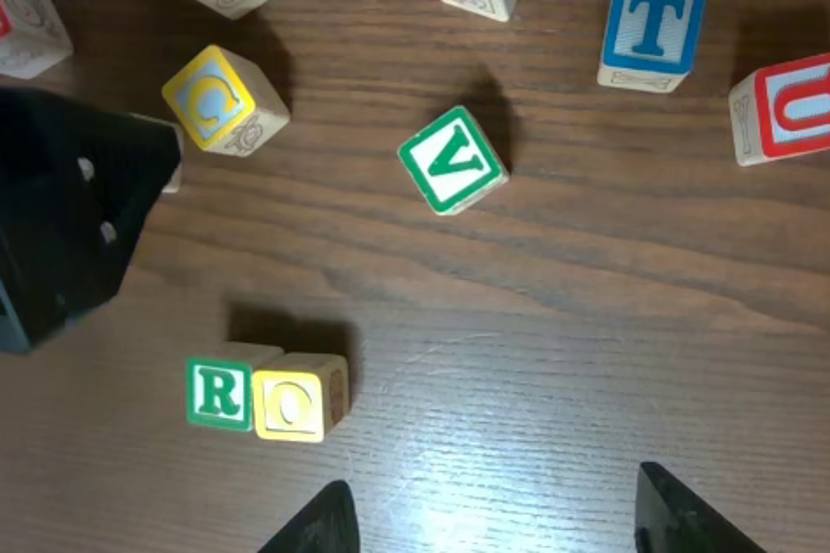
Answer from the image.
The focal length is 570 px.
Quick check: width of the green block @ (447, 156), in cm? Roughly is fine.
3 cm

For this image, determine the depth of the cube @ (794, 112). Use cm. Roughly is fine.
19 cm

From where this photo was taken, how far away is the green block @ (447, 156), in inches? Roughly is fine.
8 in

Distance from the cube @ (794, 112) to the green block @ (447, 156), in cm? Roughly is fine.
12 cm

